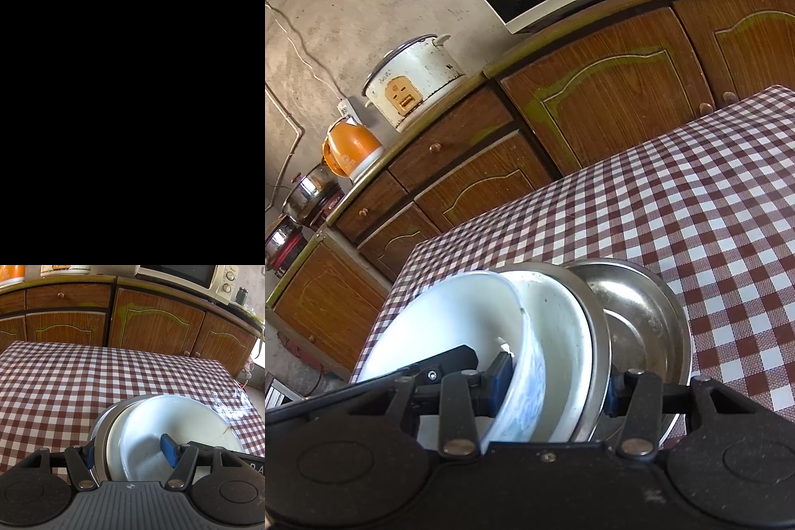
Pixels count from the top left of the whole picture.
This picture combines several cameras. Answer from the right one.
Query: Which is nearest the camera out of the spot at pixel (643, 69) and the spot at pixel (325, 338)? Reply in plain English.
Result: Looking at the spot at pixel (643, 69) and the spot at pixel (325, 338), what sits nearer the lens is the spot at pixel (643, 69).
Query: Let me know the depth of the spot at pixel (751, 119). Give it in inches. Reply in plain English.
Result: Relative to the camera, the spot at pixel (751, 119) sits at a depth of 13.0 in.
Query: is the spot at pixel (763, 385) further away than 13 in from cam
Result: No.
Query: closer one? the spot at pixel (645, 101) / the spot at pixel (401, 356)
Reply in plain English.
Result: The spot at pixel (645, 101) and the spot at pixel (401, 356) differ in depth, and the closer of them is the spot at pixel (401, 356).
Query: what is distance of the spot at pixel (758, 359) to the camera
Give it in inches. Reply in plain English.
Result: The depth of the spot at pixel (758, 359) is 6.0 in.
